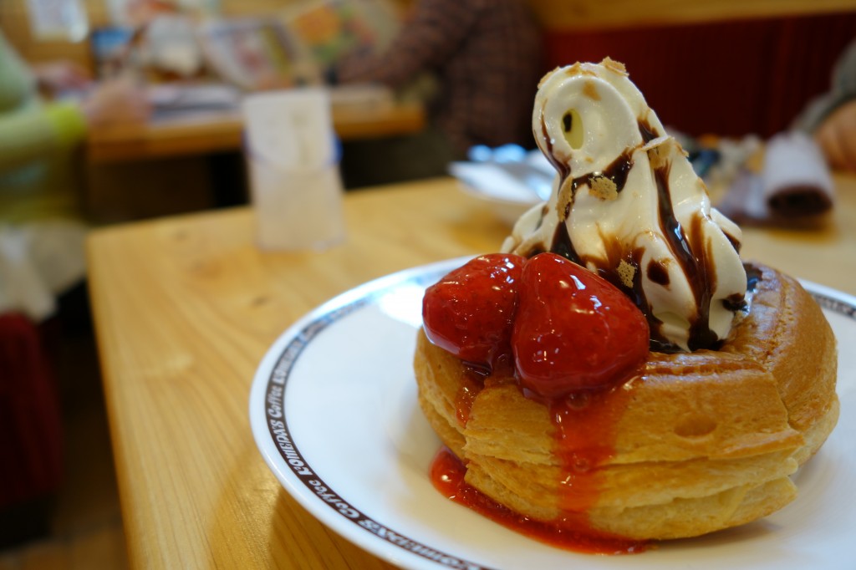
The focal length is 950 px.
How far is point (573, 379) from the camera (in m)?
0.249
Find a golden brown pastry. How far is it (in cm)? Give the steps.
Pixel: (654, 427)
Edges: (459, 455), (835, 396)
Span in pixels = √((835 - 459)² + (455 - 396)²) = 381 px
Physical span ≈ 10.1 cm
Distance from the camera = focal length × physical span / span in pixels = 950 × 10.1 / 381 = 25.2 cm
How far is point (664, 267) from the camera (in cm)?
27.5
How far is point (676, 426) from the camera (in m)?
0.251
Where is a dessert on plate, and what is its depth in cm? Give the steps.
Pixel: (623, 346)
Edges: (572, 68), (657, 537)
Span in pixels = √((657 - 572)² + (537 - 68)²) = 477 px
Physical span ≈ 13.3 cm
Distance from the camera = focal length × physical span / span in pixels = 950 × 13.3 / 477 = 26.5 cm
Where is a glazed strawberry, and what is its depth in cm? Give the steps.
Pixel: (573, 330)
Edges: (524, 267), (621, 382)
Span in pixels = √((621 - 524)² + (382 - 267)²) = 150 px
Physical span ≈ 4.0 cm
Distance from the camera = focal length × physical span / span in pixels = 950 × 4.0 / 150 = 25.3 cm
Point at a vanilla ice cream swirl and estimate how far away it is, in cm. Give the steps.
Pixel: (631, 207)
Edges: (548, 73), (715, 346)
Span in pixels = √((715 - 548)² + (346 - 73)²) = 320 px
Physical span ≈ 9.8 cm
Distance from the camera = focal length × physical span / span in pixels = 950 × 9.8 / 320 = 29.1 cm
